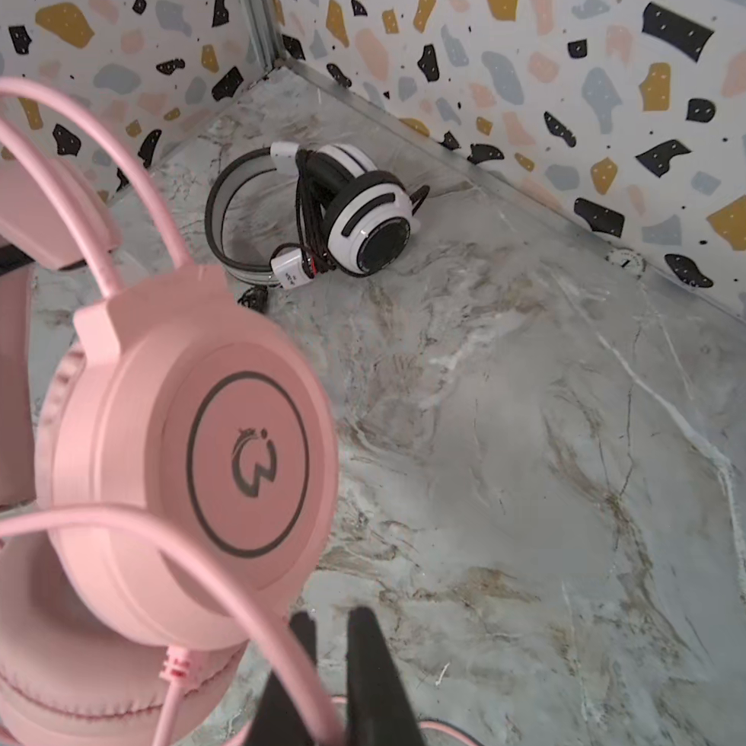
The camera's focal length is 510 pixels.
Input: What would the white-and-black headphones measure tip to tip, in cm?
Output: 23.9 centimeters.
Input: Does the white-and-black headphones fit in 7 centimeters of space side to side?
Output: No.
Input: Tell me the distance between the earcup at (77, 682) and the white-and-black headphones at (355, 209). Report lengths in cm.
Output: 40.6 centimeters.
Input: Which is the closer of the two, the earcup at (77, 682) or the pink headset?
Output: The pink headset.
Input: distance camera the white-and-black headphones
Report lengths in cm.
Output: 48.9 centimeters.
